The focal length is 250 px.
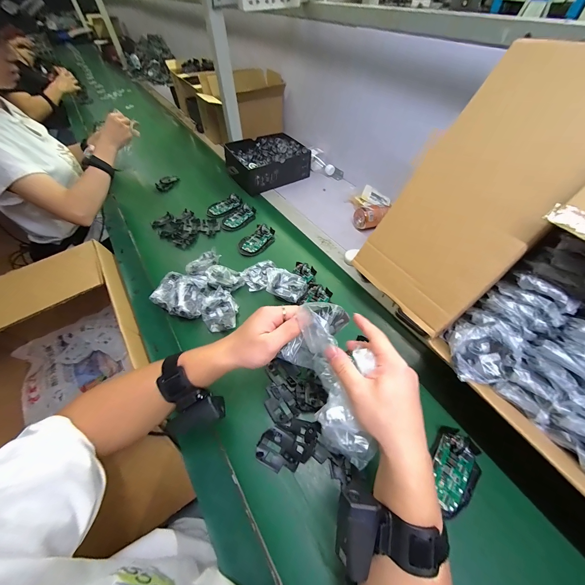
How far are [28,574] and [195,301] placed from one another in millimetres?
407

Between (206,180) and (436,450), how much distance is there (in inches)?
37.37

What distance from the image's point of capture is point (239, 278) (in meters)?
0.57

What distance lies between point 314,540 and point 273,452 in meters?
0.11

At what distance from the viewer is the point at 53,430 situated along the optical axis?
0.898 feet

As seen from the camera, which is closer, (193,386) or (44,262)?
(193,386)

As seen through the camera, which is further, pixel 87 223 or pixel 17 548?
pixel 87 223

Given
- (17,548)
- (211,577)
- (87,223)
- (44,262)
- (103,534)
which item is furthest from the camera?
(87,223)

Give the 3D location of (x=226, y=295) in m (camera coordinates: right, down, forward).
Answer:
(-0.139, 0.007, 0.536)

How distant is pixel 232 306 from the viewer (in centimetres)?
52.7

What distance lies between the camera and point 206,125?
1.03 metres

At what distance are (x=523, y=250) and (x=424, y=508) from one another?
294mm

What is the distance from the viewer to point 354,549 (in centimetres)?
22.6

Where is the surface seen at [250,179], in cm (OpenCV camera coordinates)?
(-12.7, -34.3, 77.0)

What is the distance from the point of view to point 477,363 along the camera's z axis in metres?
0.33

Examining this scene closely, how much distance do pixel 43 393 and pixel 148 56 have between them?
6.202 feet

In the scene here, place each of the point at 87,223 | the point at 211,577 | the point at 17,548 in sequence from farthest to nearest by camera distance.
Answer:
the point at 87,223
the point at 211,577
the point at 17,548

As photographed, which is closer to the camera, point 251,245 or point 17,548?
point 17,548

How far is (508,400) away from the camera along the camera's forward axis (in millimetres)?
325

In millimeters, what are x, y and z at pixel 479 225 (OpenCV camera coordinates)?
(238, -86, 322)

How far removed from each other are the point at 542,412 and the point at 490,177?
0.29 m

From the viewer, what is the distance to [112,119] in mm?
657

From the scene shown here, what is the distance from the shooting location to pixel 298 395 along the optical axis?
0.43 metres
